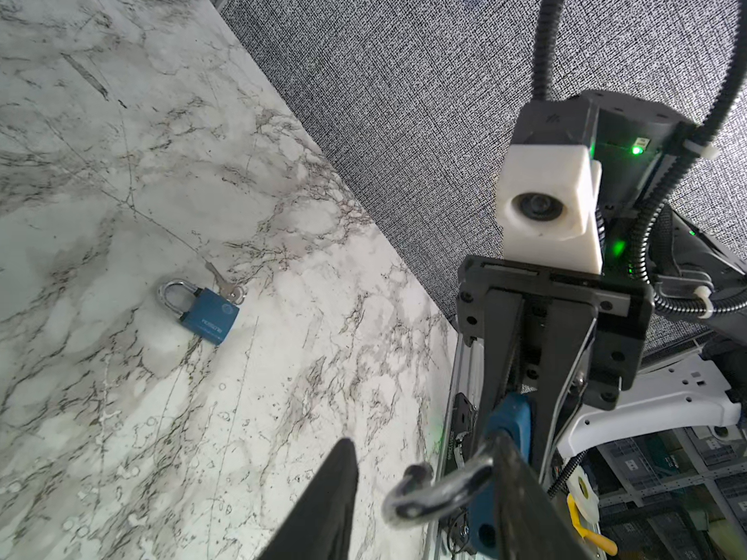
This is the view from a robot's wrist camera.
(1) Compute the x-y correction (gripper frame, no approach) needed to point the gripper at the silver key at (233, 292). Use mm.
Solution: The gripper should go 179 millimeters left and 91 millimeters down.
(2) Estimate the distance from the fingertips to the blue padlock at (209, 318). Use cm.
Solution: 26.7 centimeters away.
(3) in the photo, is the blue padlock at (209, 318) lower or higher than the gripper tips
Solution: The blue padlock at (209, 318) is higher in the photo.
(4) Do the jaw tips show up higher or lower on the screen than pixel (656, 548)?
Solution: In the picture, the jaw tips appear higher than pixel (656, 548).
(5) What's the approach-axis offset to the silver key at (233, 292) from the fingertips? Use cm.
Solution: That'd be 22.7 centimeters.
